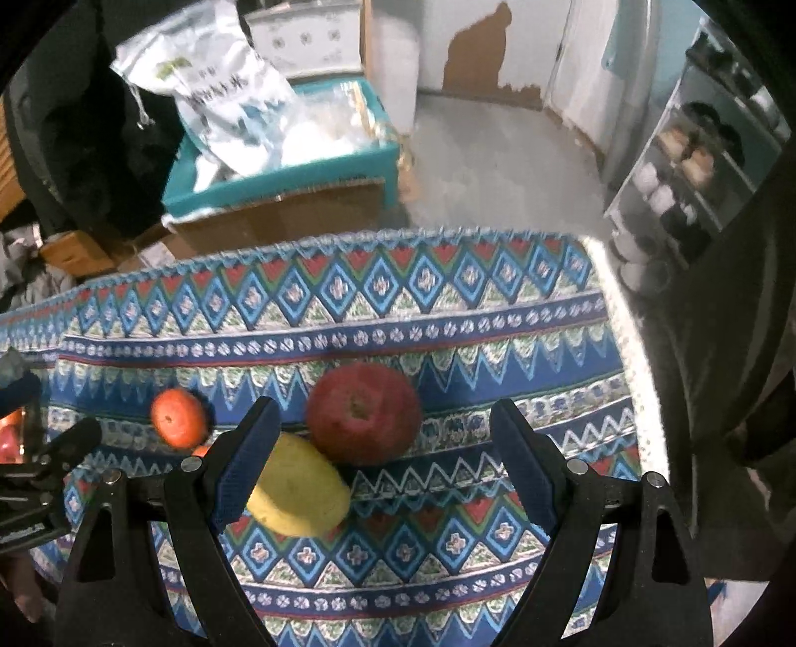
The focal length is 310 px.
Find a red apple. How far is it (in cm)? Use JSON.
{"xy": [363, 409], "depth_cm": 16.5}
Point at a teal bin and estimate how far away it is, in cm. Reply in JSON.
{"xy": [377, 162], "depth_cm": 38.0}
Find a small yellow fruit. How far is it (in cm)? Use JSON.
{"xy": [299, 495], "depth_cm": 14.5}
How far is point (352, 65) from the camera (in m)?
0.454
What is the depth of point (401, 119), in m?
0.903
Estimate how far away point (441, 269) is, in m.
0.247
